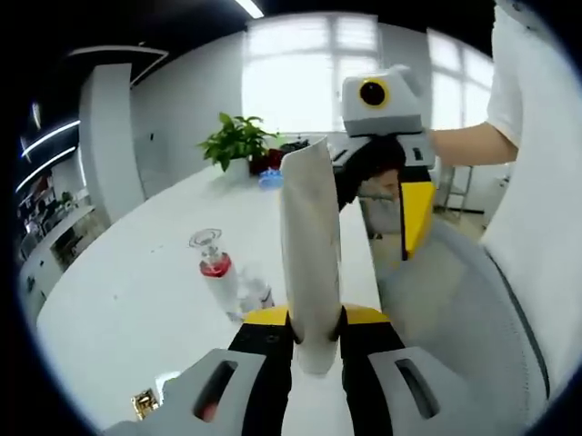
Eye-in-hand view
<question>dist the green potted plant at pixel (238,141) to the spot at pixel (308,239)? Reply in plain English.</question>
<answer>About 38.4 inches.</answer>
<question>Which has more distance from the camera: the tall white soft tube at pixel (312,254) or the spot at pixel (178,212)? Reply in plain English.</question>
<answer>The spot at pixel (178,212), by depth.</answer>
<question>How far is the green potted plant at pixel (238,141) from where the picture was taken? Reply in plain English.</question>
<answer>34.3 inches, roughly.</answer>
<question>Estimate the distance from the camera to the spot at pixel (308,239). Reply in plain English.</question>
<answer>Close to 2.9 inches.</answer>
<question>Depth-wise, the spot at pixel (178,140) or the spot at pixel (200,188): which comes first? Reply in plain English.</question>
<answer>That would be the spot at pixel (200,188).</answer>
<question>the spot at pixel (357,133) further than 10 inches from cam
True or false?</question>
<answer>false</answer>
